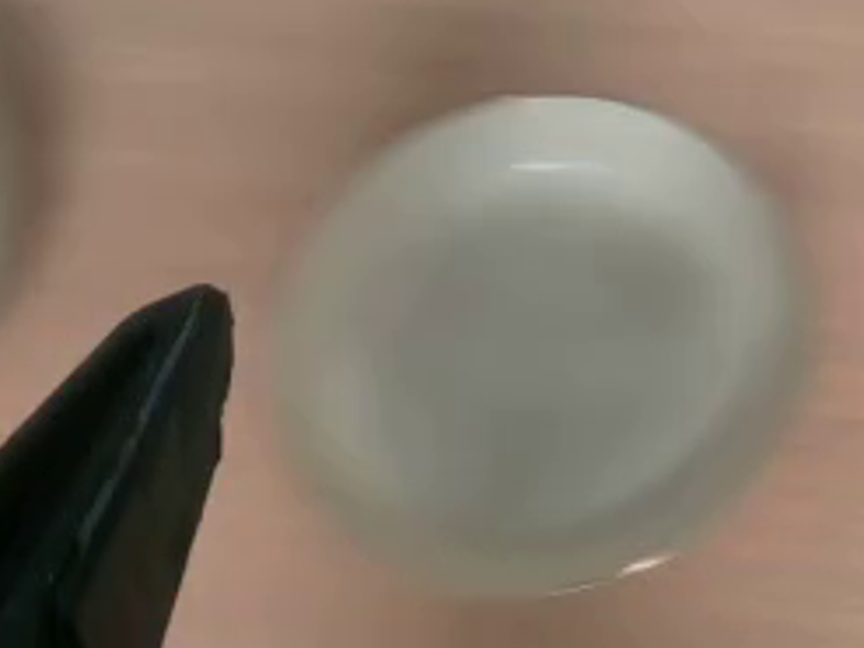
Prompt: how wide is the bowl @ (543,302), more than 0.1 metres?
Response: yes

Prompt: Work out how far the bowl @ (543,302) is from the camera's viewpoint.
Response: approximately 35.3 centimetres

